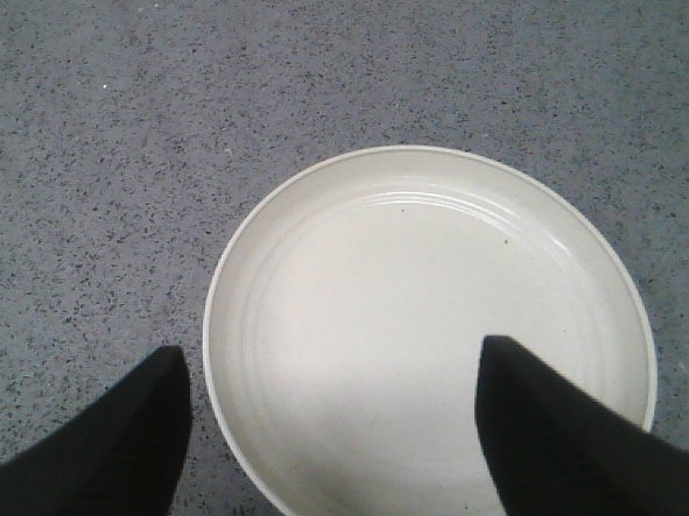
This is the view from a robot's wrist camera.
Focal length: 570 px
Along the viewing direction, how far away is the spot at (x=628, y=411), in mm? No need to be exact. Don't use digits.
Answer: Two hundred forty-eight millimetres.
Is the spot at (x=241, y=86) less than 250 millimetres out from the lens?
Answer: No.
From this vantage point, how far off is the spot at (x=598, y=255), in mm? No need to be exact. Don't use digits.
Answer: Two hundred eighty-one millimetres.
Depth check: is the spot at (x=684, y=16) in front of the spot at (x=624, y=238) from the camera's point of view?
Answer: No.
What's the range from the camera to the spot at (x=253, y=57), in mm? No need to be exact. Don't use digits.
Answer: Three hundred eighty-three millimetres.
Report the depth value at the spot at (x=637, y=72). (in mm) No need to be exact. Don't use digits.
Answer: Three hundred eighty-two millimetres.
